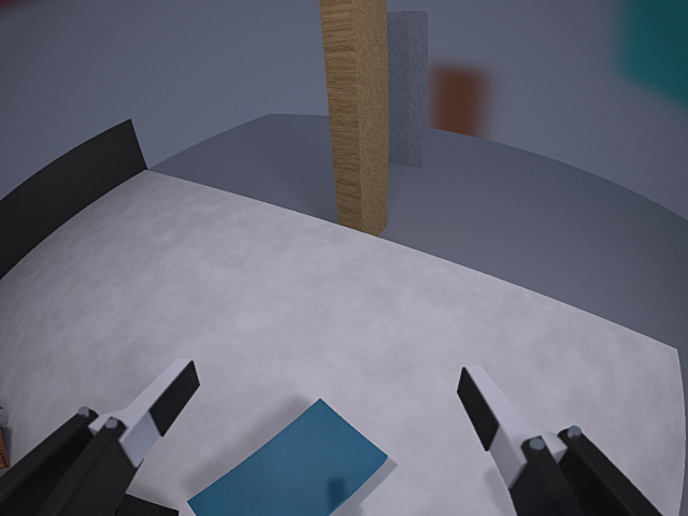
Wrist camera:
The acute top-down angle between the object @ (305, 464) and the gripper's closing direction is 47°.
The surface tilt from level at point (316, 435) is 0°.
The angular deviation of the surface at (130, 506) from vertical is 90°.
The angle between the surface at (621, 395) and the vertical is 90°.
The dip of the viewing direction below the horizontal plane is 41°.
